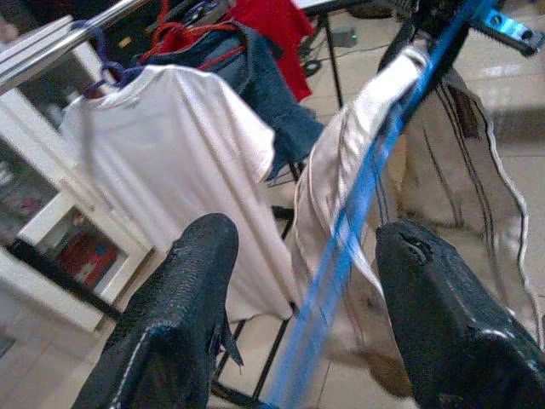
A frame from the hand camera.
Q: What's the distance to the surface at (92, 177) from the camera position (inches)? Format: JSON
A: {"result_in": 26.2}
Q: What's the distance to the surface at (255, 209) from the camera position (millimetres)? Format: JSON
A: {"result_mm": 800}
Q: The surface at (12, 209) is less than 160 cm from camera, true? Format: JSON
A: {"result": true}
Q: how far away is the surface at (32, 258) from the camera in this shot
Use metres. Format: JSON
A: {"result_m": 0.510}
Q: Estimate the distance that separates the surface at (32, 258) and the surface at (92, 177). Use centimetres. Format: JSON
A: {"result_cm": 20.2}
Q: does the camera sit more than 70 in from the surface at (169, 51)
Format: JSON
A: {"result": false}
